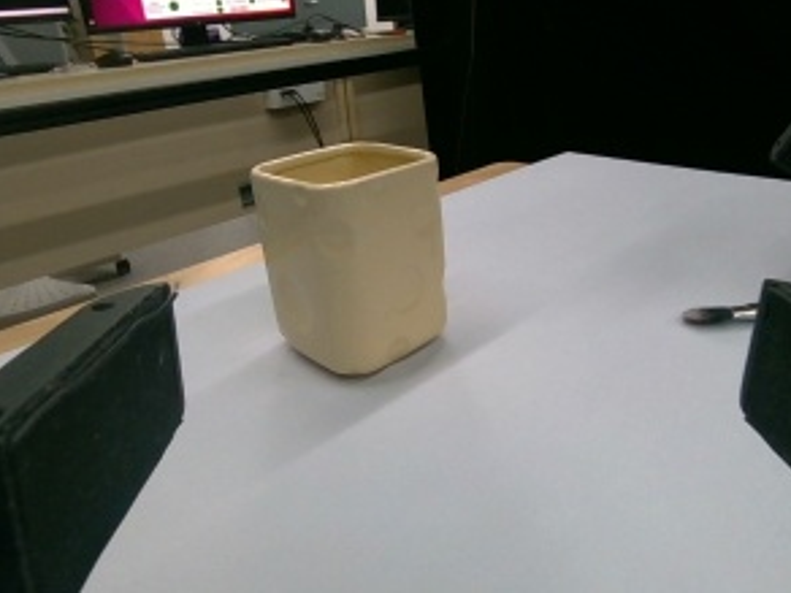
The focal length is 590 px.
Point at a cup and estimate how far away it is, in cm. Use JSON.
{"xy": [353, 258], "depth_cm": 28.4}
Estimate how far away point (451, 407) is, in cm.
28.9
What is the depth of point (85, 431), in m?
0.067
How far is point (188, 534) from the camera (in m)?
0.228
